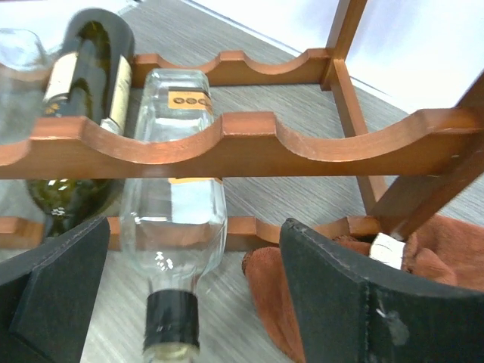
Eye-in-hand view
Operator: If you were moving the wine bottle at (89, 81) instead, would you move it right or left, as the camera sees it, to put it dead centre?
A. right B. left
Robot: A.
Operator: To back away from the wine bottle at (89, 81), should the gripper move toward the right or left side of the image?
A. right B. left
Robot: A.
